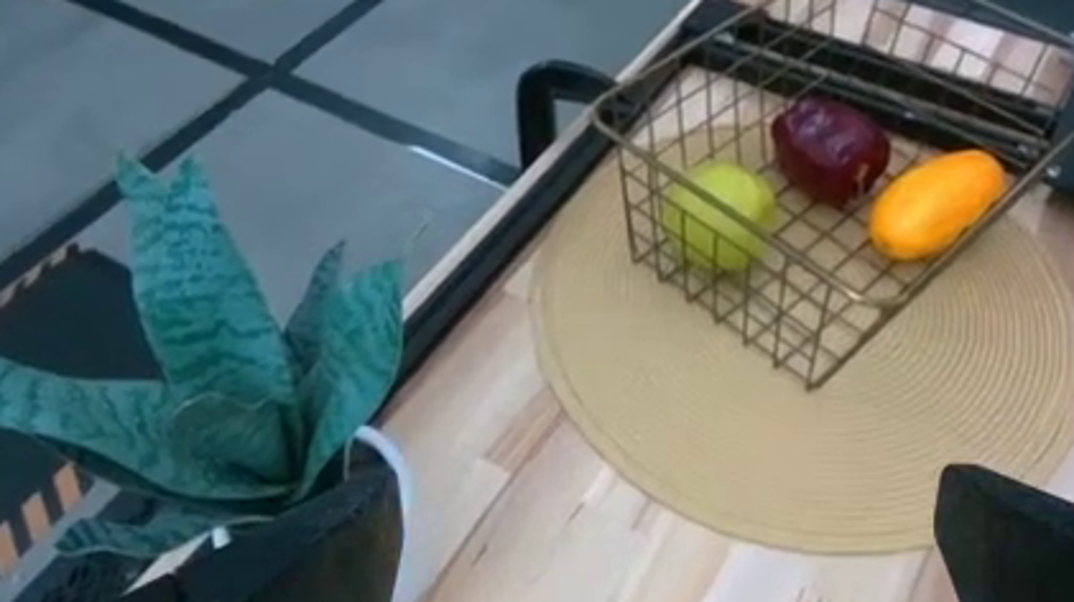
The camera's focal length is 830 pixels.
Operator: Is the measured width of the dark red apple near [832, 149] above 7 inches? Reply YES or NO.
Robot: NO
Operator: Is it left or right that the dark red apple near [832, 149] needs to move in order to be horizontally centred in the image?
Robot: left
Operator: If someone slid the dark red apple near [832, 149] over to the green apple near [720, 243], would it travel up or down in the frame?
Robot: down
